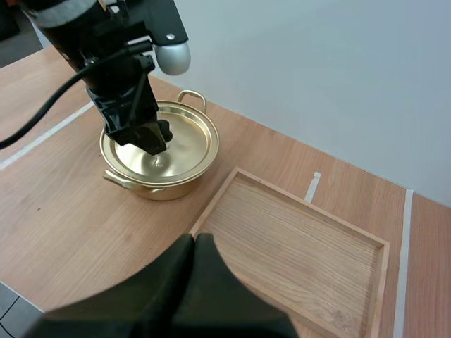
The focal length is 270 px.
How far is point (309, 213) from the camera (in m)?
0.427
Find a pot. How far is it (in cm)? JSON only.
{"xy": [165, 176], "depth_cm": 36.4}
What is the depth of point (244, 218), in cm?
40.9
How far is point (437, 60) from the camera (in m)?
0.344
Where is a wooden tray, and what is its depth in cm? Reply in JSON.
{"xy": [311, 263], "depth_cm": 37.9}
